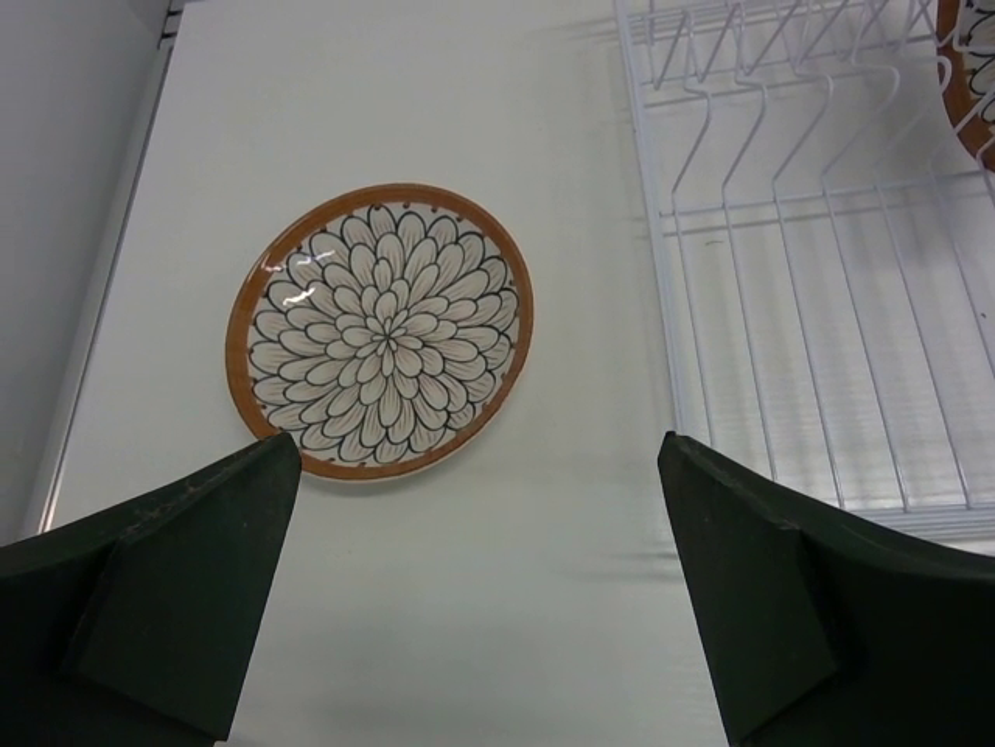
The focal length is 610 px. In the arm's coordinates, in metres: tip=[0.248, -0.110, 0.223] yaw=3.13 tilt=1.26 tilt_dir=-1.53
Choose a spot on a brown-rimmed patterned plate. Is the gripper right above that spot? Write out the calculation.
Brown-rimmed patterned plate: at (381, 322)
Going straight down, the gripper lands at: (545, 549)
Gap right in the image ≈ -0.106 m
Gap up in the image ≈ 0.150 m
Image right, in the arm's axes = (cos(yaw), sin(yaw)) = (cos(3.13), sin(3.13)) = (-1.000, 0.012)
Image up, in the arm's axes = (-sin(yaw), cos(yaw)) = (-0.012, -1.000)
Move = gap right × image right + gap up × image up = -0.106 × (-1.000, 0.012) + 0.150 × (-0.012, -1.000) = (0.104, -0.151) m
New position = tip + move = (0.248, -0.110) + (0.104, -0.151) = (0.352, -0.261) m
Distance to move = √(0.104² + (-0.151)²) = 0.183 m
Lined up (within 0.02 m)? 0.183 ≥ 0.02, so no
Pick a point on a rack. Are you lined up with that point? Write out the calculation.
Rack: at (820, 206)
Going straight down, the gripper lands at: (545, 549)
Gap right in the image ≈ 0.188 m
Gap up in the image ≈ 0.209 m
Image right, in the arm's axes = (cos(yaw), sin(yaw)) = (cos(3.13), sin(3.13)) = (-1.000, 0.012)
Image up, in the arm's axes = (-sin(yaw), cos(yaw)) = (-0.012, -1.000)
Move = gap right × image right + gap up × image up = 0.188 × (-1.000, 0.012) + 0.209 × (-0.012, -1.000) = (-0.191, -0.207) m
New position = tip + move = (0.248, -0.110) + (-0.191, -0.207) = (0.057, -0.317) m
Distance to move = √((-0.191)² + (-0.207)²) = 0.282 m
Lined up (within 0.02 m)? 0.282 ≥ 0.02, so no
